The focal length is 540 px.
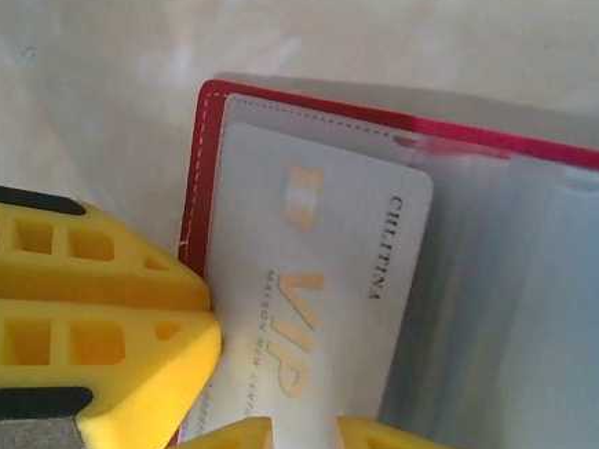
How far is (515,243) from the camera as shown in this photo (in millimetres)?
89

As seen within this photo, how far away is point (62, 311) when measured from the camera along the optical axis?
0.10 metres

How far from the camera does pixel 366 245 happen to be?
0.323 feet

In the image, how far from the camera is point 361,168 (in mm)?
99

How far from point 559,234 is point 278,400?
0.212ft

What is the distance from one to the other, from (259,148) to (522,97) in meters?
0.05

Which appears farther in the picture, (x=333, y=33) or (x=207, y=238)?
(x=207, y=238)

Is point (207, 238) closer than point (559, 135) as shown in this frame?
No

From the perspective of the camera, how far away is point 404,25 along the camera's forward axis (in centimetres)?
10.1

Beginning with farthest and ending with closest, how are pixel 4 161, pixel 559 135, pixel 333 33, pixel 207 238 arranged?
pixel 4 161, pixel 207 238, pixel 333 33, pixel 559 135

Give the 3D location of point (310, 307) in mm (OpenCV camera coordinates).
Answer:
(2, 17, 107)

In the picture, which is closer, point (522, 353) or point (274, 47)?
point (522, 353)

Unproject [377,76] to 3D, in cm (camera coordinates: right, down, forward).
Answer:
(1.5, -2.8, 10.5)

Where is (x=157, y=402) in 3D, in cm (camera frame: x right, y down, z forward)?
(-2.7, 3.4, 10.3)

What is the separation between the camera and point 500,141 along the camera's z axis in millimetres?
92

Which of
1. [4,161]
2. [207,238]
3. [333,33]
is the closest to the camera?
[333,33]

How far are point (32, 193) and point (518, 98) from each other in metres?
0.11

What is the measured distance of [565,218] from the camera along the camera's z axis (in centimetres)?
8.5

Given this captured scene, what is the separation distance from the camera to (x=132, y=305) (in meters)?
0.12

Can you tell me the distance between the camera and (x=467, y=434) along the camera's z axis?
0.10 metres

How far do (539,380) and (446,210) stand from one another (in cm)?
3.2

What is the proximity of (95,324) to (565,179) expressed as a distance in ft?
0.29

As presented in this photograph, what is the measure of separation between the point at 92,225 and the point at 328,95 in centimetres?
6.2
